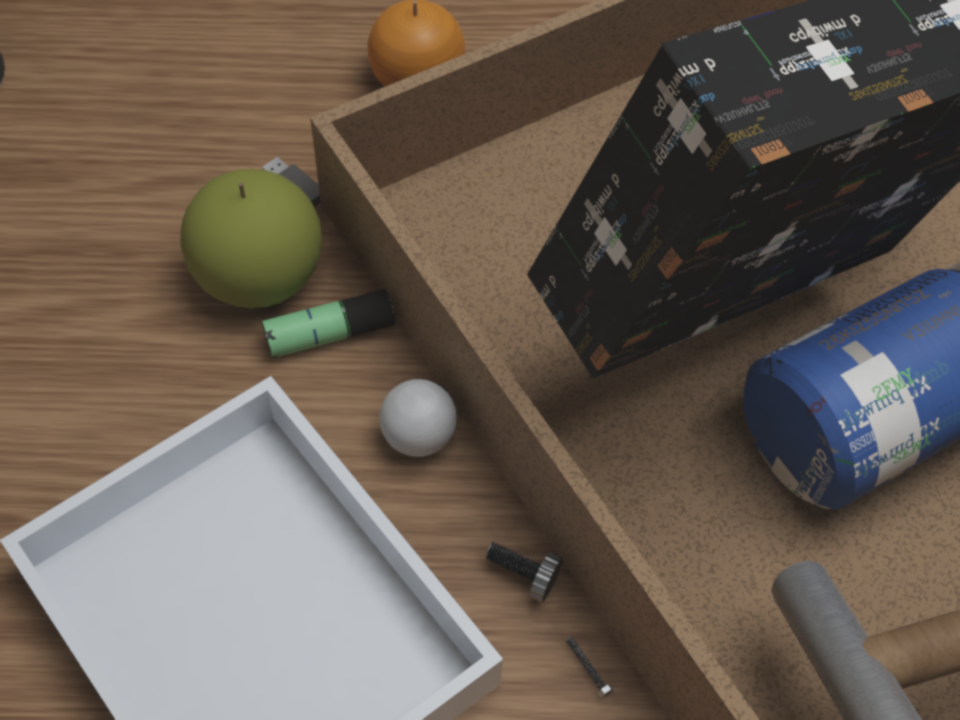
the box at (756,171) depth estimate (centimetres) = 50.6
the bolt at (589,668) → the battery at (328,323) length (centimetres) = 23.2
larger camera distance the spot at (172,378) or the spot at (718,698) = spot at (172,378)
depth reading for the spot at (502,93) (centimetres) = 80.7
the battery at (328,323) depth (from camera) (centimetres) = 74.0
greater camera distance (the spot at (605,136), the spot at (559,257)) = spot at (605,136)
